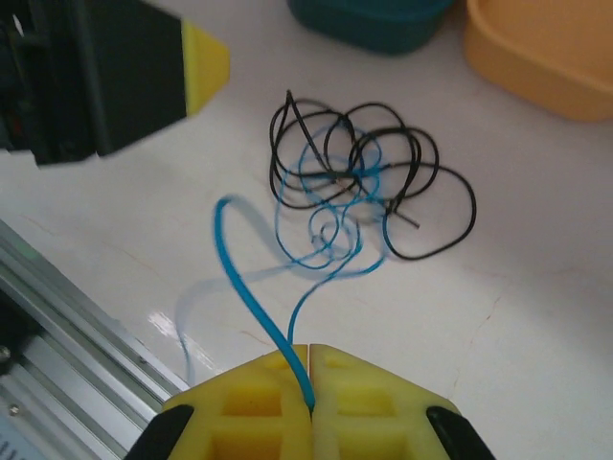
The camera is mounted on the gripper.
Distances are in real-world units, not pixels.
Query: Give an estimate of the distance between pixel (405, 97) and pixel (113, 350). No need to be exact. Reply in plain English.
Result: 34 centimeters or so.
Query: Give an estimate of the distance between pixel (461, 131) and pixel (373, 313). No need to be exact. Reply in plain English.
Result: 17 centimeters or so.
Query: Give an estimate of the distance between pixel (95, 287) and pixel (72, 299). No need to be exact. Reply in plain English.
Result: 2 centimeters or so.
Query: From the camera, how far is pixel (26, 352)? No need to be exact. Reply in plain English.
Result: Roughly 33 centimeters.
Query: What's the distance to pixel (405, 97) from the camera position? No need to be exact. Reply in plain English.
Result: It's 33 centimeters away.
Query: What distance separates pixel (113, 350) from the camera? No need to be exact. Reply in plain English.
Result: Close to 32 centimeters.
